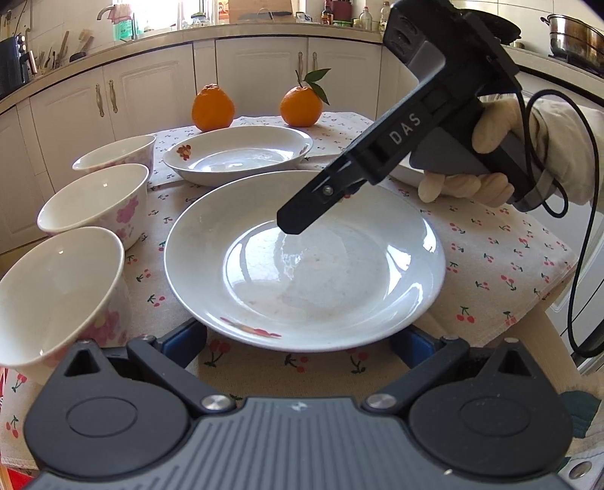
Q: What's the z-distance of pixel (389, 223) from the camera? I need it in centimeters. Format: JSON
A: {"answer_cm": 20}
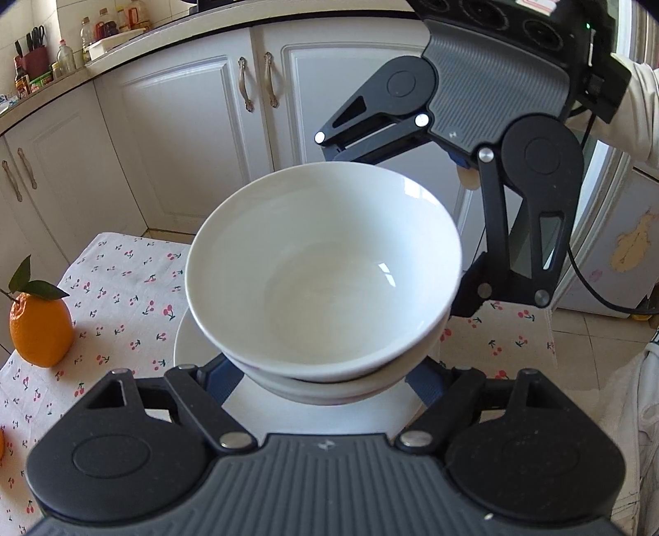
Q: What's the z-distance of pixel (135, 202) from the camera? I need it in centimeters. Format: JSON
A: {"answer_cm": 101}
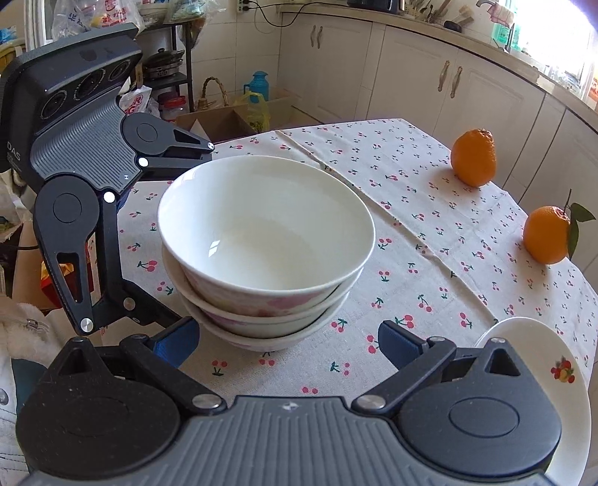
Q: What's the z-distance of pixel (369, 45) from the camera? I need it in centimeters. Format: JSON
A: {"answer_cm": 99}
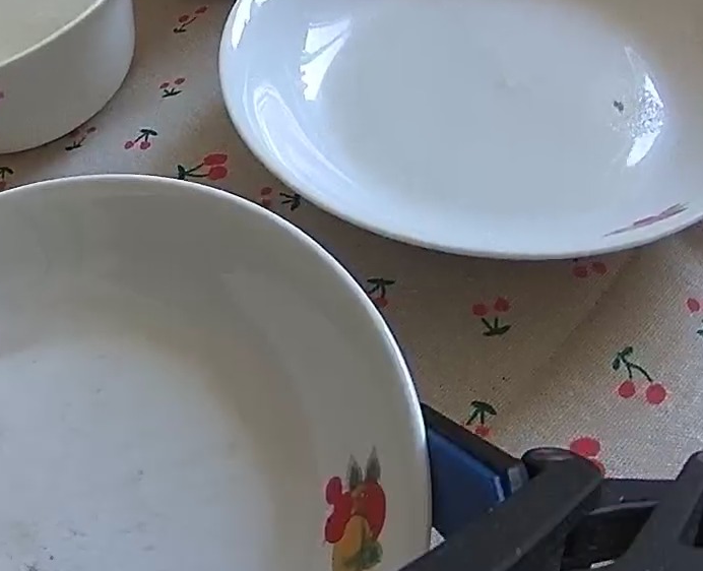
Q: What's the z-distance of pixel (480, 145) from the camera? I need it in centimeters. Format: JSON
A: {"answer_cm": 24}
